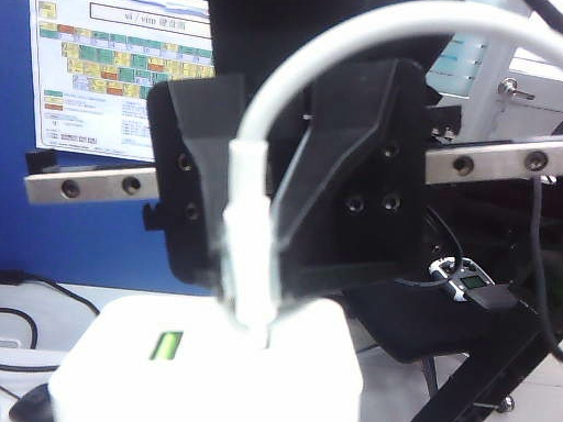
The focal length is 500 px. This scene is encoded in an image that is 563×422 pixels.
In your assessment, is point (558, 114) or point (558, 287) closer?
point (558, 287)

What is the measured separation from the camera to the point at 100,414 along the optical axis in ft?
0.236

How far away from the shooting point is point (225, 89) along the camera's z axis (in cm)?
13.7

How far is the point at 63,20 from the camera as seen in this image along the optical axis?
591 millimetres

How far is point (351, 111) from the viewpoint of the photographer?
0.413 feet

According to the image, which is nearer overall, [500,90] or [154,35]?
[154,35]

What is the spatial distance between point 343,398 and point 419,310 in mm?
1390

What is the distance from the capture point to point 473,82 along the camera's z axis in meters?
1.955

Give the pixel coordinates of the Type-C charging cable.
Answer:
[246, 220]

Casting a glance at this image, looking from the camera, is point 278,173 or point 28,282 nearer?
point 278,173

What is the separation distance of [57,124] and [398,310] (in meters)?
1.021

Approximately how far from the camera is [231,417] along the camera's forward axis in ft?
0.237

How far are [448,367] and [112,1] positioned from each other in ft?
5.084

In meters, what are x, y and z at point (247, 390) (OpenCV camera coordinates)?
(-0.005, 0.026, 0.072)

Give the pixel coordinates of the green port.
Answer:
(166, 346)

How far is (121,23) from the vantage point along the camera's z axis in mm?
598

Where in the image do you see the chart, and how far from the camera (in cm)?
(110, 66), 62.1 cm

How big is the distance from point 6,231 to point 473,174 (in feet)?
2.438

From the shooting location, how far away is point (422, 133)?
13.6 cm

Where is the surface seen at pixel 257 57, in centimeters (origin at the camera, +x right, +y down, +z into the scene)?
(-0.7, -4.5, 14.8)
